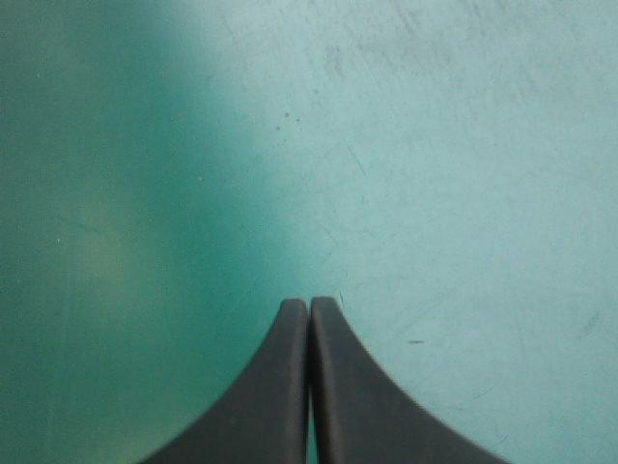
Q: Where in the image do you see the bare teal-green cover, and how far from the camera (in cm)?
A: 406,174, 32.8 cm
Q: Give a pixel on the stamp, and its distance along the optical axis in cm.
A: Not in this picture.
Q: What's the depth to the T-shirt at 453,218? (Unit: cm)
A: T-shirt not found.
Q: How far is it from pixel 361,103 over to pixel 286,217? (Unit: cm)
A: Around 10.5 cm.
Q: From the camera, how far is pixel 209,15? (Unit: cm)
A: Around 41.9 cm.
